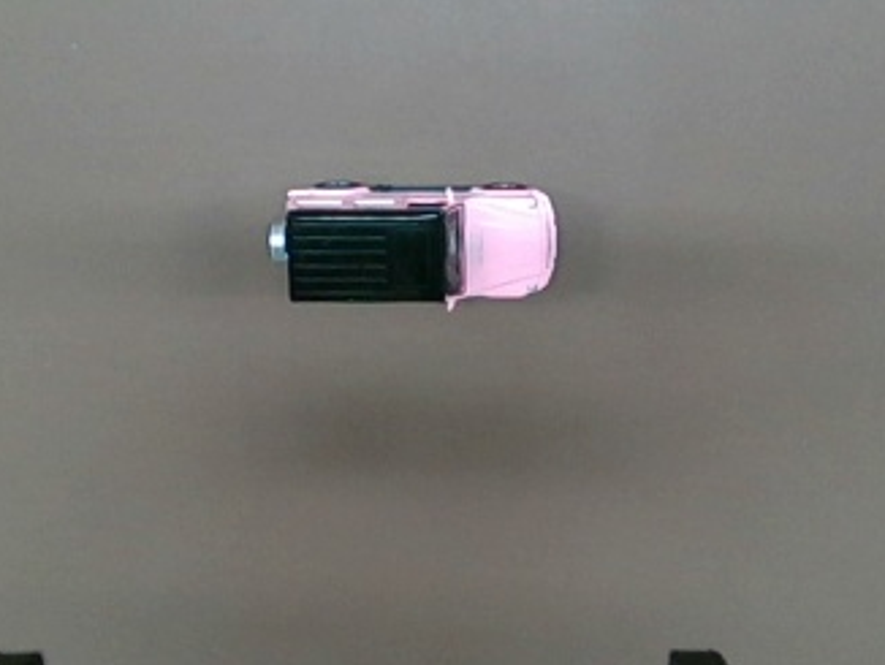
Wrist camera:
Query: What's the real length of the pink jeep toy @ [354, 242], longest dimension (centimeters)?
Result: 12.9
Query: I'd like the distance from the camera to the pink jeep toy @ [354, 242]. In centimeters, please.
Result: 46.6
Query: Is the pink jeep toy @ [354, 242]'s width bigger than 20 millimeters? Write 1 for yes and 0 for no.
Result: 1
